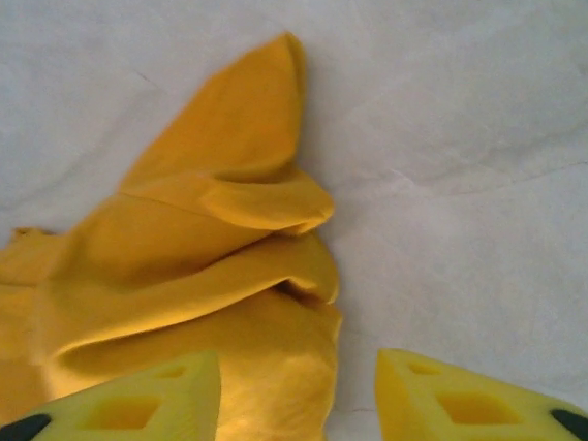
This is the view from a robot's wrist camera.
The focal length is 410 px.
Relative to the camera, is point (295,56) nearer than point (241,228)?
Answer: No
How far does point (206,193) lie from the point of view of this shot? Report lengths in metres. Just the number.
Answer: 0.180
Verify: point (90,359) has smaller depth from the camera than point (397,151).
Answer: Yes
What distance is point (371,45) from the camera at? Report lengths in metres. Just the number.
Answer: 0.230
